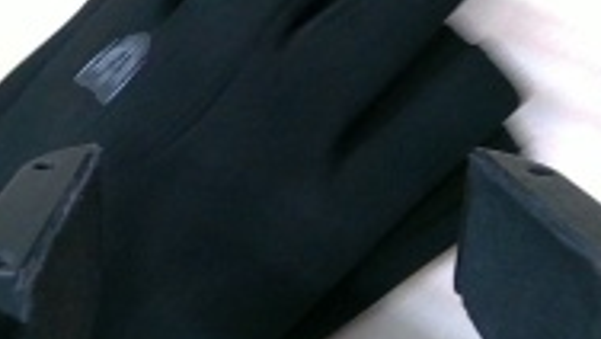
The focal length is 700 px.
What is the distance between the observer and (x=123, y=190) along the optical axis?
0.146 m

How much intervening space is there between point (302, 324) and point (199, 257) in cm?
2.4

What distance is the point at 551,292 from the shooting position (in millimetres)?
82

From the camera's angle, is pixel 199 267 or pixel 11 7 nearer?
pixel 199 267

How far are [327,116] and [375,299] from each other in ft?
0.128

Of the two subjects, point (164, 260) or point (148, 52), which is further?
point (148, 52)

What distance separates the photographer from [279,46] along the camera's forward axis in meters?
0.159

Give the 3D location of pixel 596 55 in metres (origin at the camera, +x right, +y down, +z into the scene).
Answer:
(0.065, -0.025, 0.162)

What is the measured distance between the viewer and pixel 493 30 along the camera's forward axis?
0.169 meters

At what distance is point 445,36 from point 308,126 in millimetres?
42

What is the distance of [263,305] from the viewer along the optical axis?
0.134 meters

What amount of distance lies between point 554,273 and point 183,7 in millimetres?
114

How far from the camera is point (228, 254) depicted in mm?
138

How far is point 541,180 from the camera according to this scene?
9.3cm

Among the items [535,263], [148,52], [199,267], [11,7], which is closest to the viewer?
[535,263]

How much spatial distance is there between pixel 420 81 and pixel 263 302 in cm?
6.1

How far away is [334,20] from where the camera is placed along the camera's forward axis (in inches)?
6.32

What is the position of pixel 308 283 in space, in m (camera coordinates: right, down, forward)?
(0.001, 0.022, 0.136)

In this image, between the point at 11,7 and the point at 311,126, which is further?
the point at 11,7

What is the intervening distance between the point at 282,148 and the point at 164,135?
27 millimetres

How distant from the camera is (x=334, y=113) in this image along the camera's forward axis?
0.150 m

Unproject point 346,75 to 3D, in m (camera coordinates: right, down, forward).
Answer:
(0.010, -0.021, 0.153)

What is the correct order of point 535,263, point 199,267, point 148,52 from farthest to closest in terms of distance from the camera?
1. point 148,52
2. point 199,267
3. point 535,263
